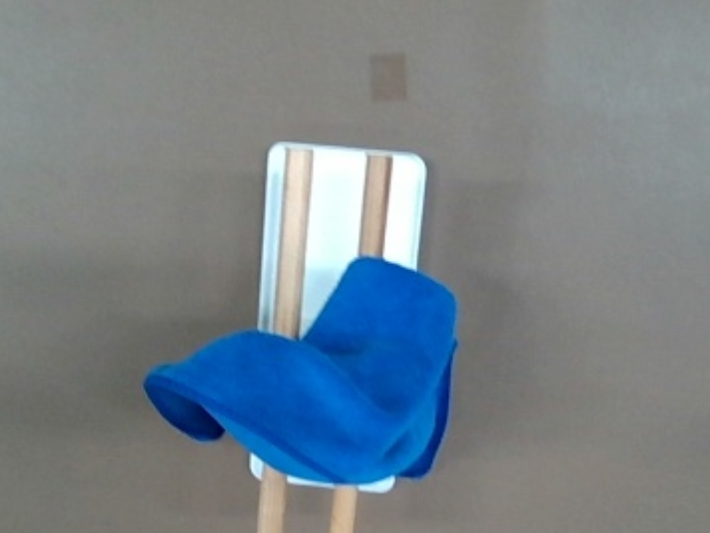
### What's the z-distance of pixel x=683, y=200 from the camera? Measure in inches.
20.7

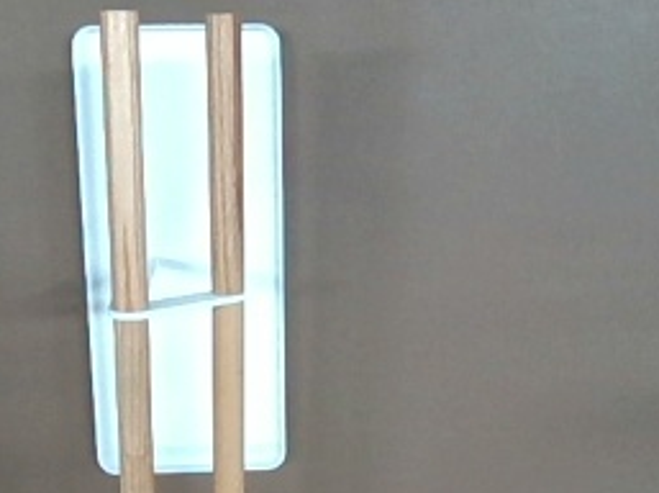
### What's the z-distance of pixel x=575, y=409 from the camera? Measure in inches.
22.8

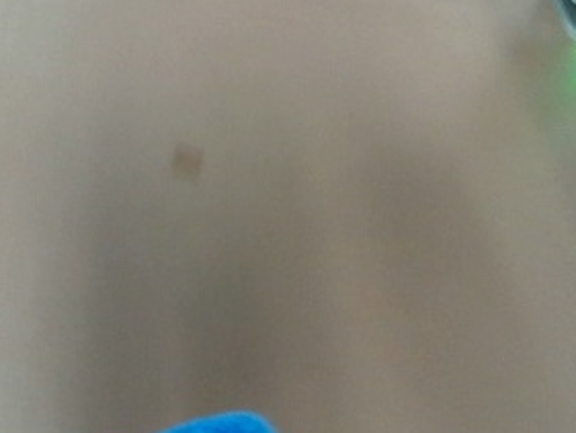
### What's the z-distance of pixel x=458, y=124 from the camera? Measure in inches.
31.4

